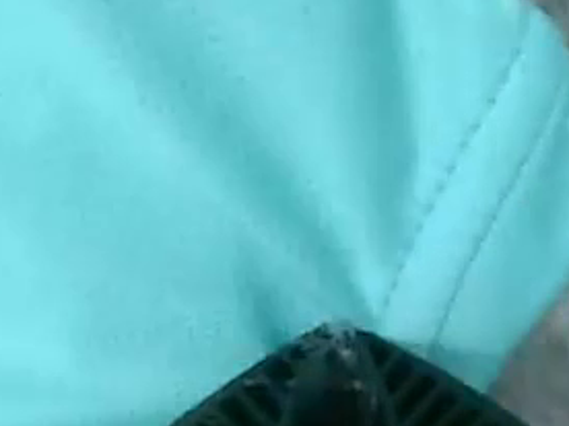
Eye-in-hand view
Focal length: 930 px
**Question:** please estimate depth for the point at (363, 62)
**Answer:** 10.9 cm from the camera.

**Question:** Estimate how far from the lens the point at (528, 270) is.
**Answer:** About 11.5 cm.

**Question:** Say the depth of the point at (448, 266).
**Answer:** Somewhere near 11.5 cm.

**Question:** What's the depth to the point at (23, 83)?
**Answer:** The camera is 11.2 cm from the point at (23, 83).

**Question:** Is the point at (365, 299) more distant from the camera than 30 cm? (Y/N)
**Answer:** N

**Question:** What is the distance between the point at (23, 83) and the point at (365, 299), measured point to point?
**Answer:** Best guess: 4.8 cm.

**Question:** Judging from the image, how far is the point at (27, 134) from the point at (448, 266)?
**Answer:** It's about 5.2 cm.

**Question:** Please determine how far apart the point at (528, 270) and the point at (110, 200) are.
**Answer:** About 5.2 cm apart.

